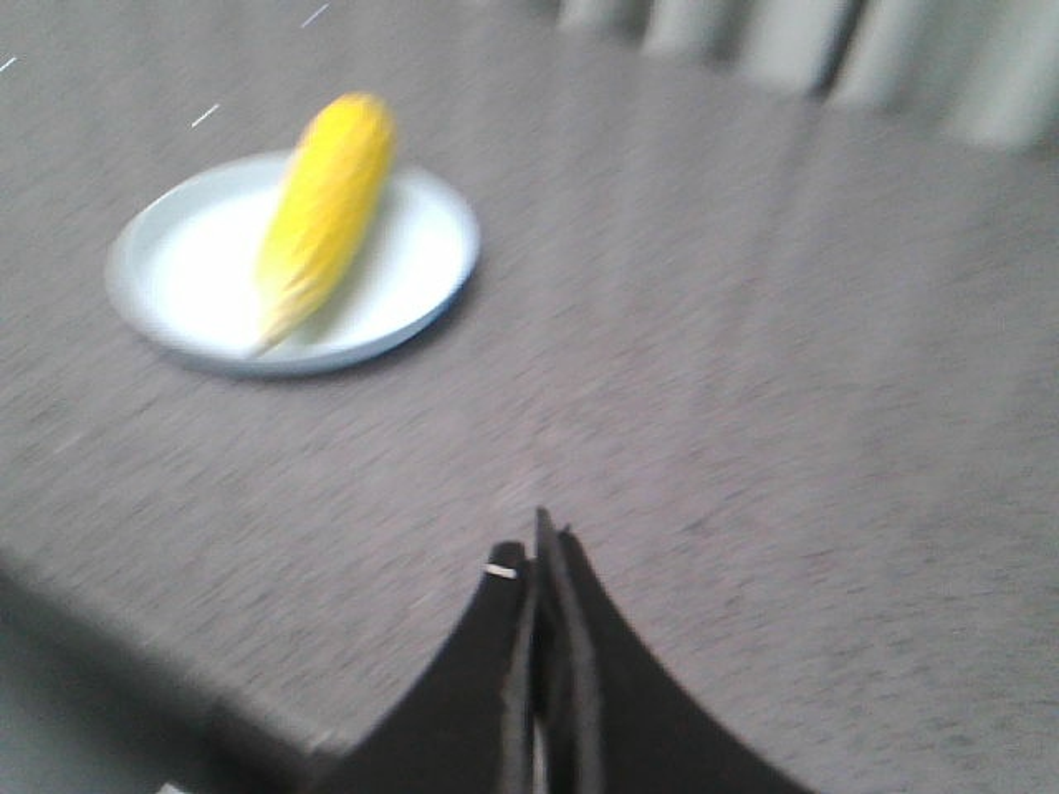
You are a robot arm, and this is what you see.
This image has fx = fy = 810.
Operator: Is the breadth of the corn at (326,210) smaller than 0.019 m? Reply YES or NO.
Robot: NO
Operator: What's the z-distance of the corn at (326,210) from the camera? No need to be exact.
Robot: about 0.42 m
